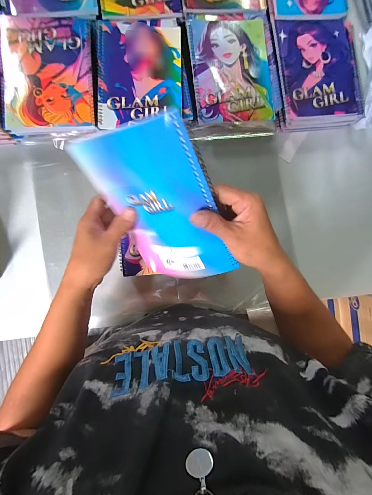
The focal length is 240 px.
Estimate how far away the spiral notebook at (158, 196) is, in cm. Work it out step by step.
Edge pixels: (133, 122), (197, 278)
Physical span: about 19.3 cm
Span in the image = sqrt((197 - 133)^2 + (278 - 122)^2) = 169 px
Distance = focal length * physical span / span in the image = 240 * 19.3 / 169 = 27.4 cm
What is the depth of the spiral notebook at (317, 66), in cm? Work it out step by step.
Edge pixels: (319, 20), (319, 127)
Physical span: about 20.9 cm
Span in the image = 127 - 20 = 107 px
Distance = focal length * physical span / span in the image = 240 * 20.9 / 107 = 46.9 cm
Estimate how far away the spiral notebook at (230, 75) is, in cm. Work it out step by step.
Edge pixels: (230, 15), (230, 122)
Physical span: about 20.4 cm
Span in the image = 122 - 15 = 107 px
Distance = focal length * physical span / span in the image = 240 * 20.4 / 107 = 45.8 cm
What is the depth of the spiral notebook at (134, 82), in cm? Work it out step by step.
Edge pixels: (112, 21), (112, 129)
Physical span: about 19.4 cm
Span in the image = 129 - 21 = 108 px
Distance = focal length * physical span / span in the image = 240 * 19.4 / 108 = 43.1 cm
